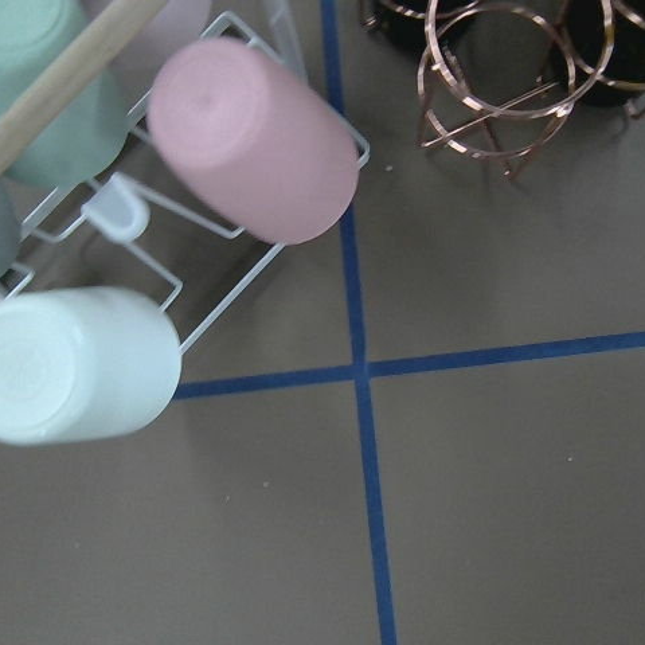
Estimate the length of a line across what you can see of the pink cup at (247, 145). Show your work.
Real span ≈ 7.0 cm
Edge pixels: (200, 200), (303, 82)
Span in pixels = sqrt((303 - 200)^2 + (200 - 82)^2) = 157 px
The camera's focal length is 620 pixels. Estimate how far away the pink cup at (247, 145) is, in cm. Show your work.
Depth = focal length * real span / span in pixels = 620 * 7.0 / 157 = 27.6 cm
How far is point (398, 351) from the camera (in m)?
0.40
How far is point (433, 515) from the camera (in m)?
0.40
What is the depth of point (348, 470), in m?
0.40
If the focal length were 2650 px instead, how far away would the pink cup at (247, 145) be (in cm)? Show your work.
Depth = focal length * real span / span in pixels = 2650 * 7.0 / 157 = 118.2 cm
